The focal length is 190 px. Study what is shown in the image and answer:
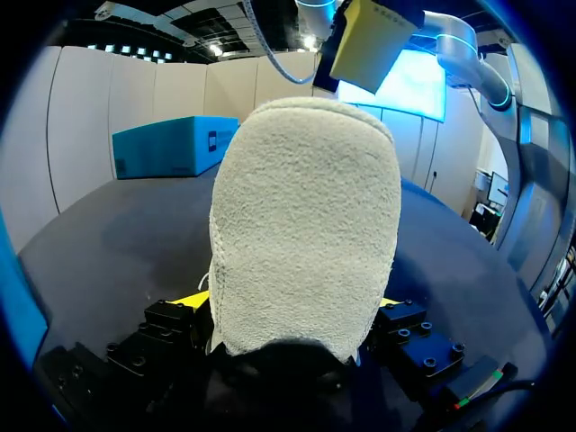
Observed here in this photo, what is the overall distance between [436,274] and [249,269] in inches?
8.45

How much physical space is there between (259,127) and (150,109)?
106.22 inches

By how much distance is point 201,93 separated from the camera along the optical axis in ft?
6.671

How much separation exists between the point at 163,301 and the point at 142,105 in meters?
2.659

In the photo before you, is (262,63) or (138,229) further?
(262,63)

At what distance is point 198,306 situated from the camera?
76 mm

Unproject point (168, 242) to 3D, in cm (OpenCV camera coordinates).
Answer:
(-13.0, 2.5, 18.2)

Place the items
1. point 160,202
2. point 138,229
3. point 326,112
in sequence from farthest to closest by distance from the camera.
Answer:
1. point 160,202
2. point 138,229
3. point 326,112

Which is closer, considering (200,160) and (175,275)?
(175,275)

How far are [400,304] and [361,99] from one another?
6.276 feet

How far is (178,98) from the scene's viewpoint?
72.47 inches

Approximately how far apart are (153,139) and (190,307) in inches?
17.65

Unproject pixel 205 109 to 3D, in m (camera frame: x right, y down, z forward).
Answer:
(-1.134, -1.561, 2.173)

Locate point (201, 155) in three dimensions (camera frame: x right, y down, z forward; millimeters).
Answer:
(-201, -154, 400)

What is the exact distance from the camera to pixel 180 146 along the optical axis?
0.356 metres

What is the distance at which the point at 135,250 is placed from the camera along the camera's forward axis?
15.9 centimetres

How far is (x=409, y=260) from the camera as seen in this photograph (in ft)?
0.597

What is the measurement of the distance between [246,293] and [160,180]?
1.461ft

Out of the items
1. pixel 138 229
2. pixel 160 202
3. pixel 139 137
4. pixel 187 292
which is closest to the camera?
pixel 187 292

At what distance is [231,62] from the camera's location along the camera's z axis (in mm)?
1812

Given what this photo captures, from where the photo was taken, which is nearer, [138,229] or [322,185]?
[322,185]

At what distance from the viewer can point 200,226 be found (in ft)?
0.713

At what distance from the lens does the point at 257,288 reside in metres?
0.051
